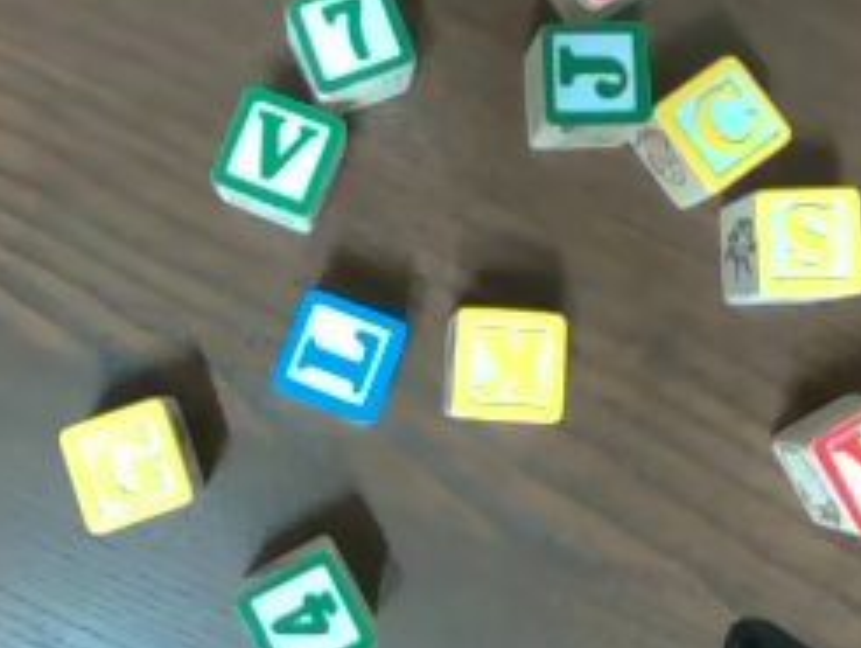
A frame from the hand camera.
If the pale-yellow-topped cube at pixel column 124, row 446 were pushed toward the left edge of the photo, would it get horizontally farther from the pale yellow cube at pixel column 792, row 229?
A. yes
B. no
A
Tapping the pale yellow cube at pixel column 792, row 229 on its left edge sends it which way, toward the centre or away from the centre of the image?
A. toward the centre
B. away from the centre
B
